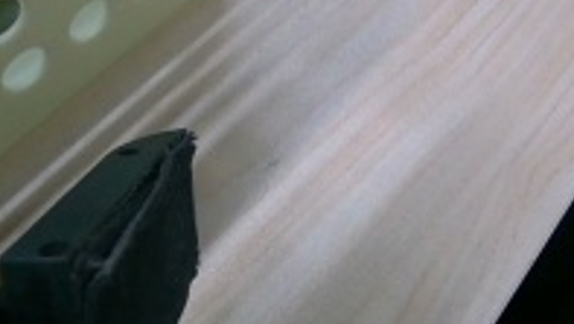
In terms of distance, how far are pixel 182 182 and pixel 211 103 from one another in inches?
2.21

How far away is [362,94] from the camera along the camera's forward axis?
0.152 metres

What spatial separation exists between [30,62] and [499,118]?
0.104m

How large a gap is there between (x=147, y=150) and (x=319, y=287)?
0.057 metres

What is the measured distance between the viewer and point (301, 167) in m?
0.143

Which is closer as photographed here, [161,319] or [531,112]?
[161,319]

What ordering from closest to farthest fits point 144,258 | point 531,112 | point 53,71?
point 144,258 < point 53,71 < point 531,112

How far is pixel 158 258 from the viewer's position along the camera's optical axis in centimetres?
8.6

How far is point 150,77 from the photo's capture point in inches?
5.88

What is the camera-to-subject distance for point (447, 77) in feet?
0.510

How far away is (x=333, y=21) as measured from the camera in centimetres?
15.9

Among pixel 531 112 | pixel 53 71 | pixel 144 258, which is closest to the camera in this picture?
pixel 144 258

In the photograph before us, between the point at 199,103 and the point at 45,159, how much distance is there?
0.034m

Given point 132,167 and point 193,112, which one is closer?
point 132,167

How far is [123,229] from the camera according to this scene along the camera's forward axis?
77 mm

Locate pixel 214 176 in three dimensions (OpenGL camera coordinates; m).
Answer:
(-0.015, -0.003, -0.141)

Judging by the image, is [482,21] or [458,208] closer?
[458,208]

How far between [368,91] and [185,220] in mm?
71

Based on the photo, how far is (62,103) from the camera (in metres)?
0.142

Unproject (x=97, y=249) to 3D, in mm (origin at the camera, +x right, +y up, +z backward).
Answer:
(-20, -9, -72)

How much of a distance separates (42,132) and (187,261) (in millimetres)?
62

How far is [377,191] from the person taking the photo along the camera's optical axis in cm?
14.3

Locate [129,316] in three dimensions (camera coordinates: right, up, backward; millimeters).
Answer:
(-18, -18, -77)
